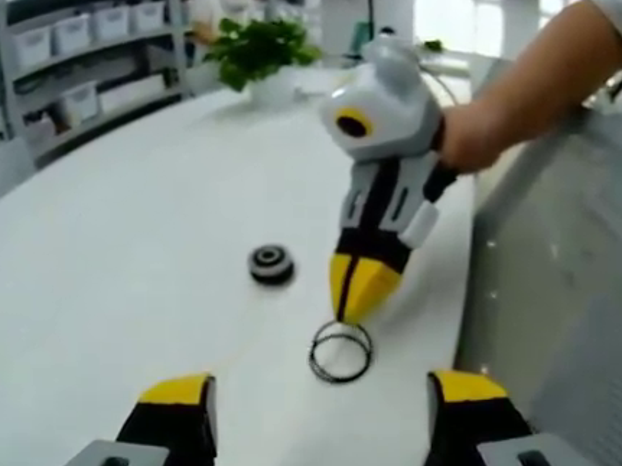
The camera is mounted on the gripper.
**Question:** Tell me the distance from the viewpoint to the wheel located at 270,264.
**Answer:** About 272 mm

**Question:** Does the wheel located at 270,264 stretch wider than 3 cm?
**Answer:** Yes

